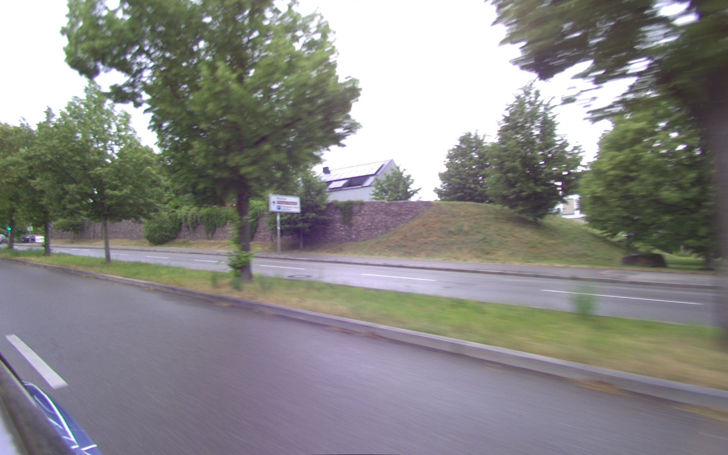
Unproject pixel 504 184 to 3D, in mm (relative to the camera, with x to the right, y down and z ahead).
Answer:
(9241, -2566, 23917)

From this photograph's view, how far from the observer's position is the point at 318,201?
26201mm

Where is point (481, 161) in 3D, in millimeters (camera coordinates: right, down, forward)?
(9880, -5061, 30408)

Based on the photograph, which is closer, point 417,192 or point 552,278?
point 552,278

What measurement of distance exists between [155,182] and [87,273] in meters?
5.11

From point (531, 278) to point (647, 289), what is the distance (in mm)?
3110

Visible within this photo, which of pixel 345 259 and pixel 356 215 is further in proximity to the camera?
pixel 356 215

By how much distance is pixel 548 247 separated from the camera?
67.0 ft

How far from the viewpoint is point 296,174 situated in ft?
26.7

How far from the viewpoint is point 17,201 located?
72.8 ft

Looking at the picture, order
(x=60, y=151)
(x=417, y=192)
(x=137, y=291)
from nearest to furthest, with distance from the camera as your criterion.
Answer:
1. (x=137, y=291)
2. (x=60, y=151)
3. (x=417, y=192)

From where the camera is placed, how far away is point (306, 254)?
2481cm

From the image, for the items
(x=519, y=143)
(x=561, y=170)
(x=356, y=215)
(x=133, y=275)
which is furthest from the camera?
(x=356, y=215)

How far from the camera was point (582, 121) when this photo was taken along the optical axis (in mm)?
4979

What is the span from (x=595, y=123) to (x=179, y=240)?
41572 millimetres

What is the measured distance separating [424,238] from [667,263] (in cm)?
1125

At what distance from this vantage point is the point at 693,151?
40.4ft

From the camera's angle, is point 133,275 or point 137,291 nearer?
point 137,291

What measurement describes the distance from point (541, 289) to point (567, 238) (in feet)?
50.1

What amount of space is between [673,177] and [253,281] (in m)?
14.1

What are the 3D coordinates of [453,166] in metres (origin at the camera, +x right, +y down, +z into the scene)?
(7.84, -4.76, 31.13)

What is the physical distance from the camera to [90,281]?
12.2m

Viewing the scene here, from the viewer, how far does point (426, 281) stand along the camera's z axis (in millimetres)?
11420
